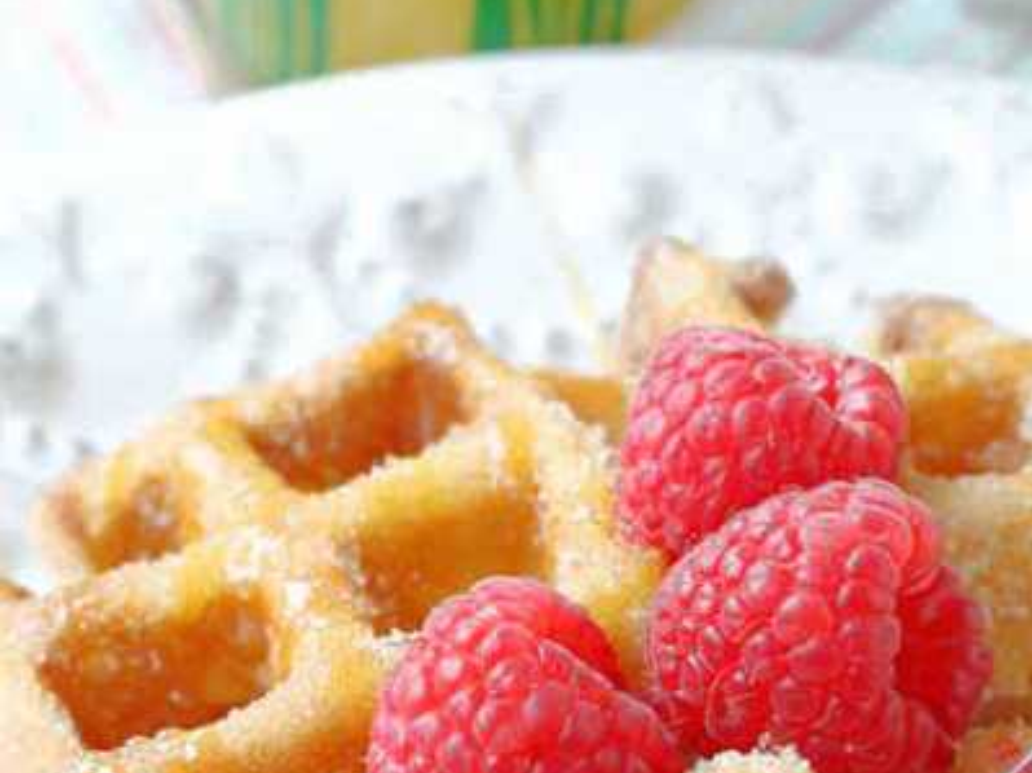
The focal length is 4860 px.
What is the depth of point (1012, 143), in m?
0.418
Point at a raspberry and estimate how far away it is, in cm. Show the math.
Pixel: (823, 637)
Edge pixels: (655, 606), (989, 670)
Apparent span = sqrt((989 - 655)**2 + (670 - 606)**2) = 340 px
Actual span ~ 2.3 cm
Depth = focal length * actual span / apparent span = 4860 * 2.3 / 340 = 32.9 cm
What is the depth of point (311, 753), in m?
0.334
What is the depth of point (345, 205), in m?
0.408
